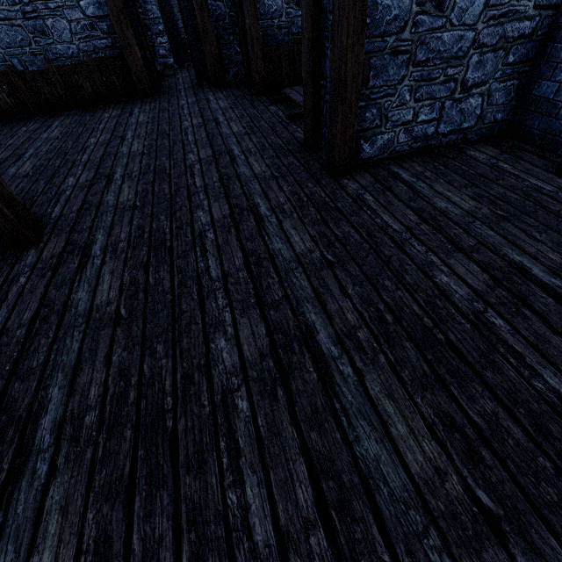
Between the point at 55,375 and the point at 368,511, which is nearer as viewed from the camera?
the point at 368,511

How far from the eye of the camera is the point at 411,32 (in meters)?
3.23

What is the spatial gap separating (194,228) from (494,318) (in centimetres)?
308

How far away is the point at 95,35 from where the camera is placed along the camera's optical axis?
24.1 ft

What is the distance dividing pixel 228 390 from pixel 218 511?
0.65 metres

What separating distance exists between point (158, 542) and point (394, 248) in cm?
280

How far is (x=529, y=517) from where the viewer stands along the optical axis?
1380 millimetres

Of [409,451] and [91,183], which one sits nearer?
[409,451]

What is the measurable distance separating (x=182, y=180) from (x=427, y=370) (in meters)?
4.07

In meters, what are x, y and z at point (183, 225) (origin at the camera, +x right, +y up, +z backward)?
(-1.20, 0.68, -3.44)

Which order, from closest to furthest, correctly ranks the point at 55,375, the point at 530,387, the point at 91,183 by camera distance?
the point at 530,387 → the point at 55,375 → the point at 91,183

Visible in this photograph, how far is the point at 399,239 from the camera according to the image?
291cm

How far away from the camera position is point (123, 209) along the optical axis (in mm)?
3834

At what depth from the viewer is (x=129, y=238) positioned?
3361 mm

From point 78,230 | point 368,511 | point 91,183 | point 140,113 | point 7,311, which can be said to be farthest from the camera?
point 140,113

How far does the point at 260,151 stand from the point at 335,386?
4.22 metres

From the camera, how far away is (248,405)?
187 cm

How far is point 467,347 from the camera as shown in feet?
6.64

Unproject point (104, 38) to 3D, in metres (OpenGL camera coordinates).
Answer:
(-4.66, 6.42, -7.43)

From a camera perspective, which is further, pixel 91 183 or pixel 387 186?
pixel 91 183

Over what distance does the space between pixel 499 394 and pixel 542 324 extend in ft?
2.48

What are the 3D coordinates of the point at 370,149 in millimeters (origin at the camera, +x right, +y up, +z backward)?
(1292, 1903, -4074)

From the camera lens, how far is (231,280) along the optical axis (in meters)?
2.70
